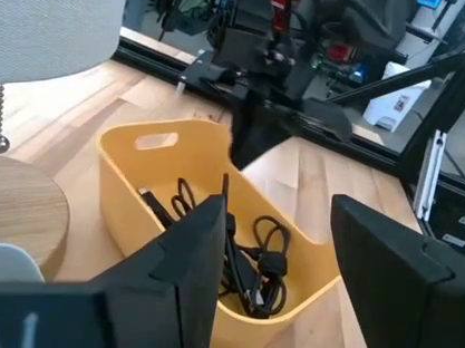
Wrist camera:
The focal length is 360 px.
To line up on the white lamp shade at column 6, row 11, the camera view shows the gripper should go up.
Measured from the fingertips, the yellow bin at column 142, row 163 is 253 mm away.
To be in line with the white lamp shade at column 6, row 11, the fingertips should slide 96 mm left.
Measured along the approach axis, the fingertips are short of the white lamp shade at column 6, row 11 by 38 mm.
